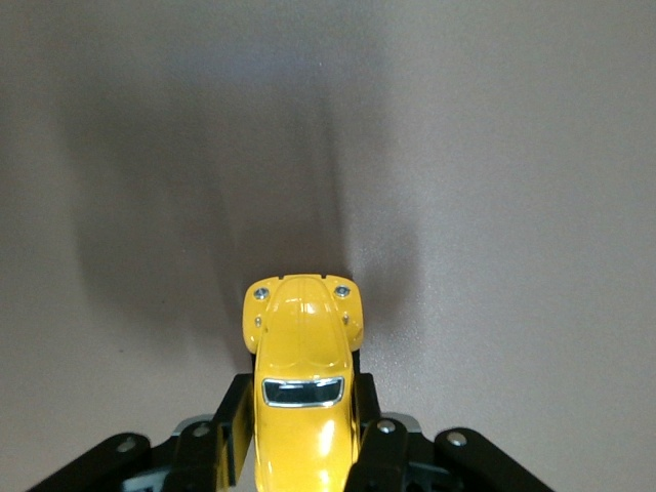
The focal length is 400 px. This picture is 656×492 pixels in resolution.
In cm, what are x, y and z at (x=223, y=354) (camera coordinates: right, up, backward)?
(-4.5, -4.5, -16.7)

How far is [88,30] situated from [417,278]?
0.516 feet

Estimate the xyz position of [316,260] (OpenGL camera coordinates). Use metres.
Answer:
(-0.006, -0.005, -0.161)

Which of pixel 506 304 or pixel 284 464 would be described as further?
pixel 506 304

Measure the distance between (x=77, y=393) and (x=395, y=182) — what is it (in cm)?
16.2

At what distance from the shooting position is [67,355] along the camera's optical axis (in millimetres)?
166

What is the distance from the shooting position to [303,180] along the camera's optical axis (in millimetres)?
156

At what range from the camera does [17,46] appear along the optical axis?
0.146 metres

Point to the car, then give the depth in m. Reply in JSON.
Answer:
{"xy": [304, 390], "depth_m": 0.124}

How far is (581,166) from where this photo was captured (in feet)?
0.513

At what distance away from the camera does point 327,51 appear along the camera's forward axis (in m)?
0.148

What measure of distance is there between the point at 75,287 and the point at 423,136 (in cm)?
15.3

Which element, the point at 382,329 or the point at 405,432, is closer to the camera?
the point at 405,432

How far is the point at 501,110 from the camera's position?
15.2cm

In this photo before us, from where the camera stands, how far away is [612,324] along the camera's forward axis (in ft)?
0.548

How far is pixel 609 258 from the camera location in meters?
0.162

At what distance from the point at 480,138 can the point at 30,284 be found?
0.191 meters

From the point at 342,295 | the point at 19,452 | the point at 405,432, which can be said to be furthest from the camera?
the point at 19,452
